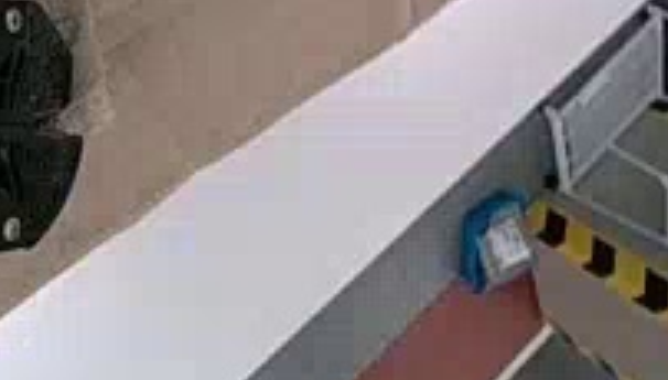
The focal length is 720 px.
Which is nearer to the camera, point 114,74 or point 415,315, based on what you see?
point 114,74

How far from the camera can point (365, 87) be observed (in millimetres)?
510

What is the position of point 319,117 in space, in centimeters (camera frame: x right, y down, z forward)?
(-1.0, -5.1, 49.5)

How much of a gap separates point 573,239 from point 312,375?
968 millimetres

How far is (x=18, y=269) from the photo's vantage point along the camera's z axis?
398 millimetres

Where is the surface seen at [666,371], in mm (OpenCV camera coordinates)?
(1107, 602, 2467)

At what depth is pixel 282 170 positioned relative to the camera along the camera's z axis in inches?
19.56

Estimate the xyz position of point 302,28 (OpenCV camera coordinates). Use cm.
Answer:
(-2.0, -10.2, 44.4)

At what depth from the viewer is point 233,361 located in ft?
1.84

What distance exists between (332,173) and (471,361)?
96.63 inches

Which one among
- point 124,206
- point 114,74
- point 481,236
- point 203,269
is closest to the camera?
point 114,74

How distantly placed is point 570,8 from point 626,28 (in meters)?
1.95

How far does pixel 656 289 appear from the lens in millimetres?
2225

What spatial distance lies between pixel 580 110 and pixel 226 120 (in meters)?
2.04

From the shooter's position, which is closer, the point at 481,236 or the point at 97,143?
the point at 97,143

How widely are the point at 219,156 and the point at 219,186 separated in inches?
0.98

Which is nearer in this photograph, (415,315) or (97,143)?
(97,143)

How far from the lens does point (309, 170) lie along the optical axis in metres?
0.51

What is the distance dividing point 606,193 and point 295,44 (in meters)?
2.20

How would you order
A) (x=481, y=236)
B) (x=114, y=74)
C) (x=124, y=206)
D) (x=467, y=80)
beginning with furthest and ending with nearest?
1. (x=481, y=236)
2. (x=467, y=80)
3. (x=124, y=206)
4. (x=114, y=74)

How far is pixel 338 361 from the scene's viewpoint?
2210 mm

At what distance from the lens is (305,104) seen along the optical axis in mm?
481

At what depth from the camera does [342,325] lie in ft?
6.96
